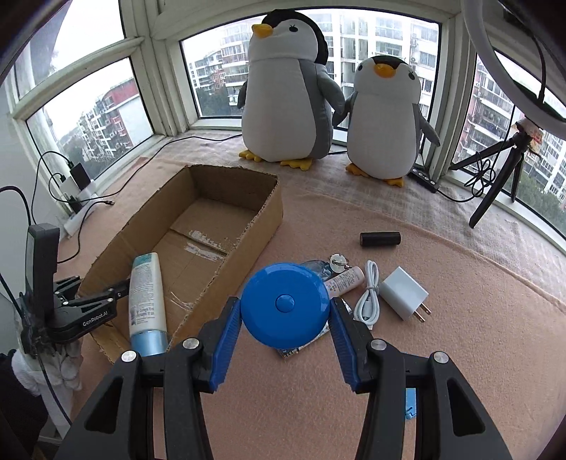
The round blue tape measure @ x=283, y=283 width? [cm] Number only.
4.8

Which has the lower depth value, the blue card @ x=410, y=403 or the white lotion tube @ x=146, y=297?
blue card

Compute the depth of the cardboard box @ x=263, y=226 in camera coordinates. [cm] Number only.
23.2

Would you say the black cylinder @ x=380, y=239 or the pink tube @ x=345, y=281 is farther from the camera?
black cylinder

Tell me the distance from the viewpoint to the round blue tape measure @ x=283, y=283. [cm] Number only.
11.5

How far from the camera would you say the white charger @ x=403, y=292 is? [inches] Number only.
7.6

